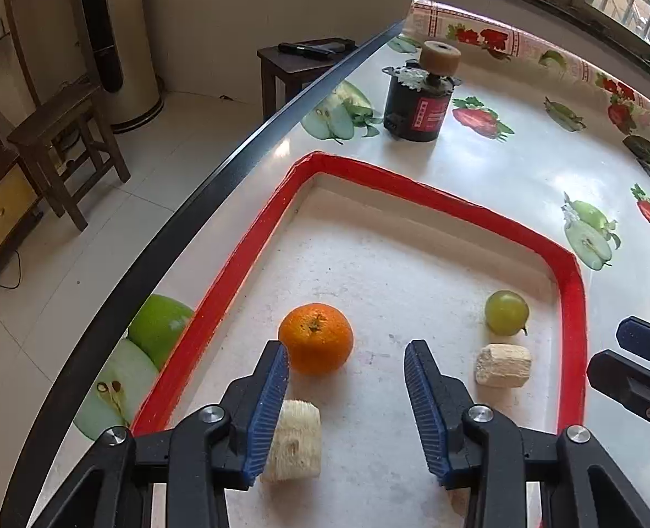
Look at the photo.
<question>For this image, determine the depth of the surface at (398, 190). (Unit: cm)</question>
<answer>21.6 cm</answer>
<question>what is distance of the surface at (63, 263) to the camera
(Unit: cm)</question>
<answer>104.4 cm</answer>
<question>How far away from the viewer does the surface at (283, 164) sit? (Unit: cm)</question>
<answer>22.6 cm</answer>
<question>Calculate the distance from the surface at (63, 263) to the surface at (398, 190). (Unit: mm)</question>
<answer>1364 mm</answer>
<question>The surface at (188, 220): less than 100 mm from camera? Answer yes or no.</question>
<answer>No</answer>
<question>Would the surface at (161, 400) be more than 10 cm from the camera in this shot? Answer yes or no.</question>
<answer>Yes</answer>
